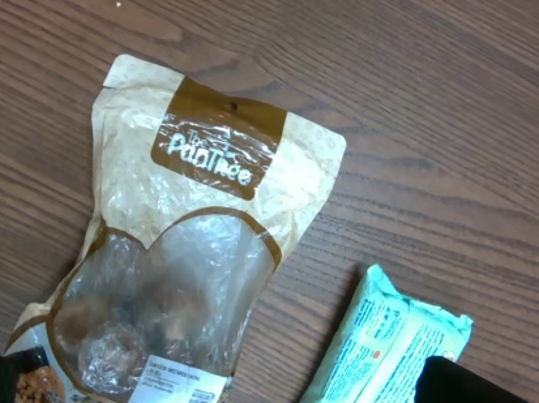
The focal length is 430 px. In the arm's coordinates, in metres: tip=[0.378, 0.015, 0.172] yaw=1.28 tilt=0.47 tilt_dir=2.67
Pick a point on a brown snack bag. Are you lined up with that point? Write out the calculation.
Brown snack bag: pixel (217, 166)
Going straight down, the gripper lands at: (185, 285)
Offset right in the image ≈ 0.018 m
Offset up in the image ≈ 0.070 m
Image right, in the arm's axes = (cos(yaw), sin(yaw)) = (cos(1.28), sin(1.28)) = (0.287, 0.958)
Image up, in the arm's axes = (-sin(yaw), cos(yaw)) = (-0.958, 0.287)
Move = offset right * image right + offset up * image up = 0.018 * (0.287, 0.958) + 0.070 * (-0.958, 0.287) = (-0.062, 0.037) m
Target = tip + move = (0.378, 0.015) + (-0.062, 0.037) = (0.316, 0.052) m
Length of the move = sqrt((-0.062)^2 + 0.037^2) = 0.072 m
Lined up (within 0.02 m)? 0.072 >= 0.02, so no
